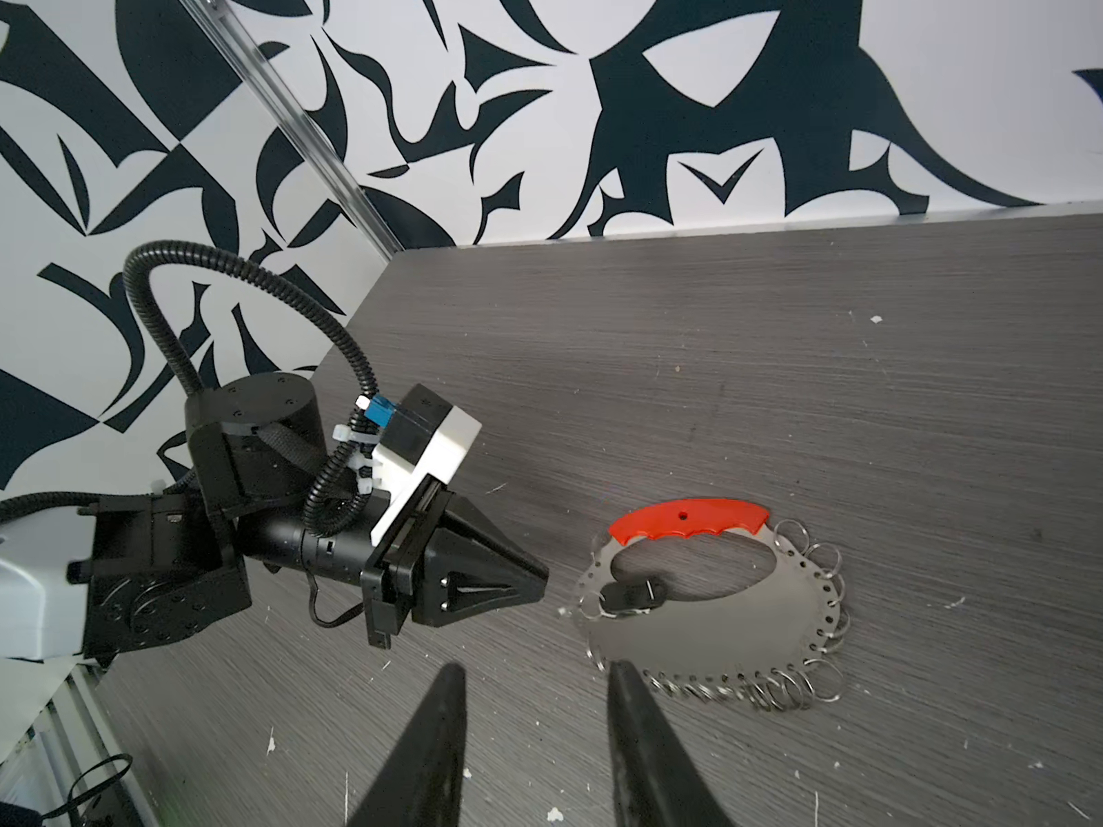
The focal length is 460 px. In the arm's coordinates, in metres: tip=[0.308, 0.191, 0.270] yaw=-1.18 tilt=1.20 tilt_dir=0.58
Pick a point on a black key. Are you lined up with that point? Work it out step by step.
Black key: at (633, 595)
Spot straight below the gripper: (722, 770)
Offset right in the picture ≈ -0.039 m
Offset up in the picture ≈ 0.103 m
Picture right, in the arm's axes = (cos(yaw), sin(yaw)) = (cos(-1.18), sin(-1.18)) = (0.381, -0.925)
Picture up, in the arm's axes = (-sin(yaw), cos(yaw)) = (0.925, 0.381)
Move = offset right * picture right + offset up * picture up = -0.039 * (0.381, -0.925) + 0.103 * (0.925, 0.381) = (0.080, 0.075) m
Target = tip + move = (0.308, 0.191) + (0.080, 0.075) = (0.388, 0.266) m
Length of the move = sqrt(0.080^2 + 0.075^2) = 0.110 m
Lined up (within 0.02 m)? 0.110 >= 0.02, so no
